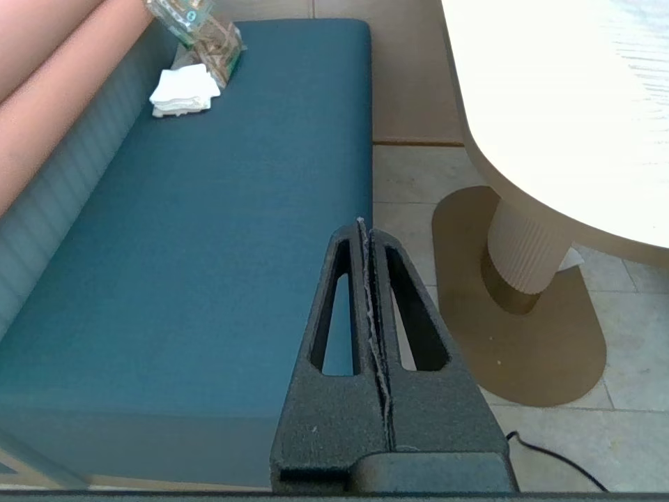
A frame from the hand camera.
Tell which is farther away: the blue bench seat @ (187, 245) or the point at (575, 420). The point at (575, 420)
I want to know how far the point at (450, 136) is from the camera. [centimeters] 165.4 cm
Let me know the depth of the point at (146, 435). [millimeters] 639 mm
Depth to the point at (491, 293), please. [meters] 1.211 m
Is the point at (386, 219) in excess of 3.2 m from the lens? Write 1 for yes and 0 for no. 0
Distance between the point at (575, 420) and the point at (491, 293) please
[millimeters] 352 mm
